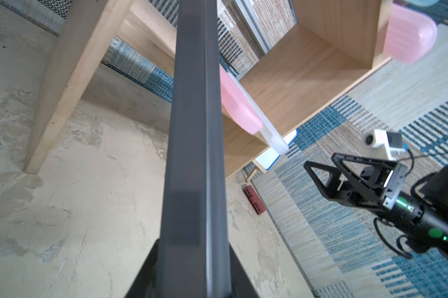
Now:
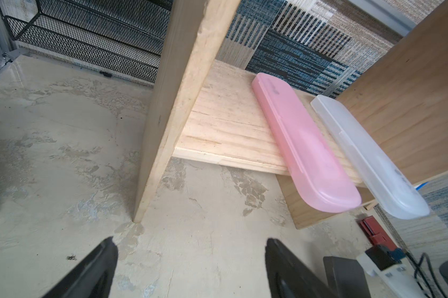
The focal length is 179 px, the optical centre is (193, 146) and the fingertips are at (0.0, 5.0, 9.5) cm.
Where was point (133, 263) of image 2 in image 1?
[23, 221]
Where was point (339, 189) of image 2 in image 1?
[253, 113]
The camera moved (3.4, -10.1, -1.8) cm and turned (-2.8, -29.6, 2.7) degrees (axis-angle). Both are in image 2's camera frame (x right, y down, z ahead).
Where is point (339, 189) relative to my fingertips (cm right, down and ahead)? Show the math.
Match in image 1: (253, 113)
Lens distortion: small
Corrected for the turn = (253, 113) rotated by (2.8, 29.6, -2.7) degrees = (392, 81)
Shift in y = 81 - 189 = -108 px
Pixels from centre = 81 - 146 = -65 px
Depth = (focal length * move down - pixels from centre * move ahead) / shift = (179 * (-10.1) - (-65) * (-1.8)) / (-108) = (-1807.9 - 117) / (-108) = -1924.9 / (-108) = 17.8 cm
Right of the camera ~ 14.6 cm
Down from the camera ~ 4.1 cm
Offset = (right, down, depth) - fingertips = (14.6, 4.1, 17.8) - (0.0, 5.0, 9.5) = (14.6, -0.9, 8.3) cm
Between the fingers? no
